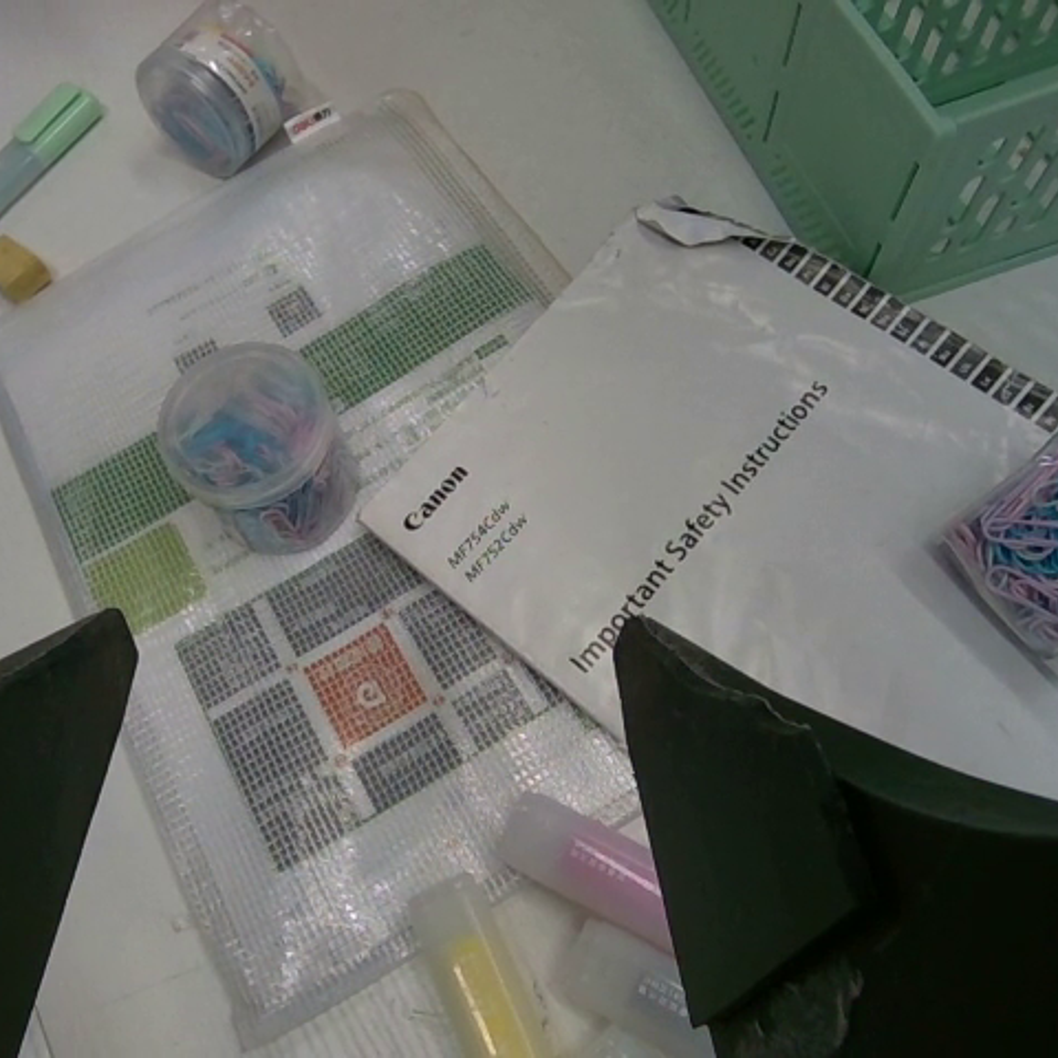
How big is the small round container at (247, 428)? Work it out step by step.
Actual size: about 7.7 cm
Edges: (190, 369), (341, 520)
Size in the image = sqrt((341 - 190)^2 + (520 - 369)^2) = 214 px
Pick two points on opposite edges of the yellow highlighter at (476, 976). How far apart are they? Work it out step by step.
Actual size: about 2.4 cm
Edges: (440, 991), (514, 962)
Size in the image = sqrt((514 - 440)^2 + (991 - 962)^2) = 79 px
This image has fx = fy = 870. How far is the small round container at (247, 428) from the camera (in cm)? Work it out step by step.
Distance from the camera = focal length * actual size / size in the image = 870 * 7.7 / 214 = 31.3 cm
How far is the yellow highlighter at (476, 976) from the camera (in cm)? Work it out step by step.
Distance from the camera = focal length * actual size / size in the image = 870 * 2.4 / 79 = 26.4 cm
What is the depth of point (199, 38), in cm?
37.7
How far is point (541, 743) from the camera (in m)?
0.282
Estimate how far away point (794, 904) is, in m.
0.083
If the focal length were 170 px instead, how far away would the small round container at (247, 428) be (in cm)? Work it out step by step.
Distance from the camera = focal length * actual size / size in the image = 170 * 7.7 / 214 = 6.1 cm
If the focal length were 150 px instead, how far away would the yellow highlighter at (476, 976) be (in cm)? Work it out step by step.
Distance from the camera = focal length * actual size / size in the image = 150 * 2.4 / 79 = 4.6 cm
